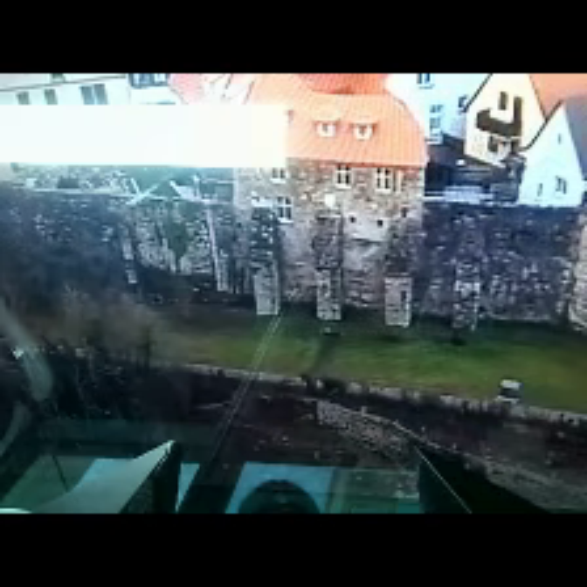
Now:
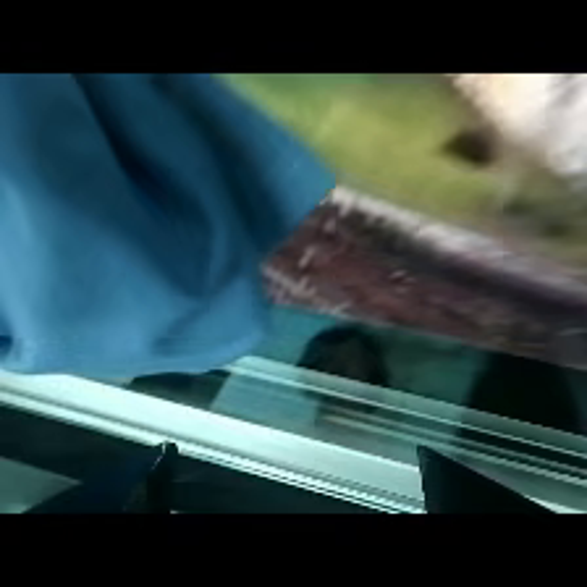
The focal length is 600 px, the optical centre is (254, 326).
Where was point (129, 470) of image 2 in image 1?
on the gripper
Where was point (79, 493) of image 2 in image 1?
on the gripper
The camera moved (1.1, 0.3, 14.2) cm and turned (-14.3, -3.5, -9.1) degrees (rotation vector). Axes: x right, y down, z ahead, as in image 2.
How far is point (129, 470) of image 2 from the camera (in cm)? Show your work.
Match in image 1: it moves with the camera, so can't triangulate
Depth ≈ 16.5 cm
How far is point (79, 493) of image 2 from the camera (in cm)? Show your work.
Match in image 1: it moves with the camera, so can't triangulate
Depth ≈ 14.7 cm
